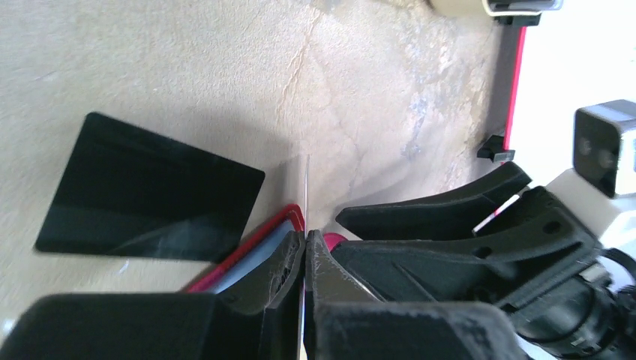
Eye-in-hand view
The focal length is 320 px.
The dark card: how long? 8 centimetres.
How wide does the hand have to open to take the dark card? 5 centimetres.
